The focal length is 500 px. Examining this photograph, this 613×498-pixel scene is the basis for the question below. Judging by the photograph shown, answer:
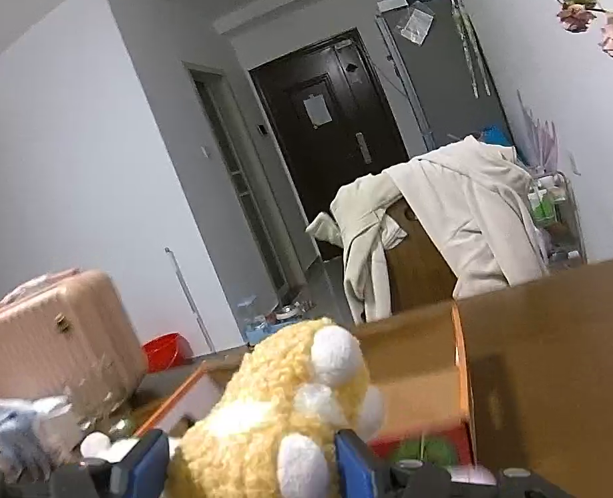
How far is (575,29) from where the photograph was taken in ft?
2.25

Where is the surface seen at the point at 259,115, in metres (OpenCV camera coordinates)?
(-0.444, -1.347, 4.848)

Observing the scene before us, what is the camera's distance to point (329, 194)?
5.01 m

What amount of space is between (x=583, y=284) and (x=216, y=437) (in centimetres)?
65.1

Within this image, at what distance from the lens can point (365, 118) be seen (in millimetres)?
4748

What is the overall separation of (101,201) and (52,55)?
1116 millimetres

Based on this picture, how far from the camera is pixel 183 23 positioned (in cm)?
380.1

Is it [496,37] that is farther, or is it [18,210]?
[18,210]

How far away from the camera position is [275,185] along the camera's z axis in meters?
4.70

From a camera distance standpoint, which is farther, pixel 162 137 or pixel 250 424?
pixel 162 137

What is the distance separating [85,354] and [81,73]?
2.78 m

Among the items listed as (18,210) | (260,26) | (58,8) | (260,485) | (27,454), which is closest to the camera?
(260,485)

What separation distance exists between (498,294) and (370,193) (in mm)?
632

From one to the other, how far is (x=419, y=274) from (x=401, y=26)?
2.21 m

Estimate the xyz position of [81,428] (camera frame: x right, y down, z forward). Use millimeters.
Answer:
(-345, 271, 673)

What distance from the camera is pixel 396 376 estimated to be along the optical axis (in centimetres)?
55.3

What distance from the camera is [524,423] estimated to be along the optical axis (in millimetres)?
393

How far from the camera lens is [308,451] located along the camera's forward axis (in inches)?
4.79

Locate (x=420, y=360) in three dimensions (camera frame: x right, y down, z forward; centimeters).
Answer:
(13.0, 12.3, 54.3)

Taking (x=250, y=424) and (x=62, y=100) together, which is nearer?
(x=250, y=424)

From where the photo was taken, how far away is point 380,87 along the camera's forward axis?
4636 mm

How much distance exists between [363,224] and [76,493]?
1.23 meters

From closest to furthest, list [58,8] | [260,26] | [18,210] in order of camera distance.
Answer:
1. [58,8]
2. [18,210]
3. [260,26]
